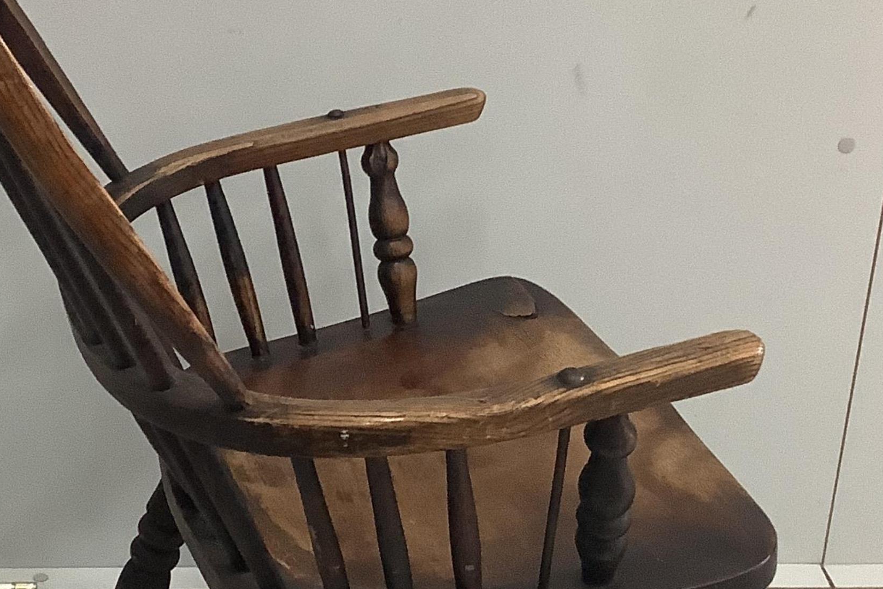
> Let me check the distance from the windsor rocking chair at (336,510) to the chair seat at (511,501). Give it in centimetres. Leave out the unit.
13.6
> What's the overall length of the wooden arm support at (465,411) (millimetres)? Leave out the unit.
399
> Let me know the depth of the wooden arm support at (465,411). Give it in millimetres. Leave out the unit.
1529
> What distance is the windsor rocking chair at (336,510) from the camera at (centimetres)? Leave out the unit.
177.5
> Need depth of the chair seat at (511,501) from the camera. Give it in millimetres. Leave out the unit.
1778
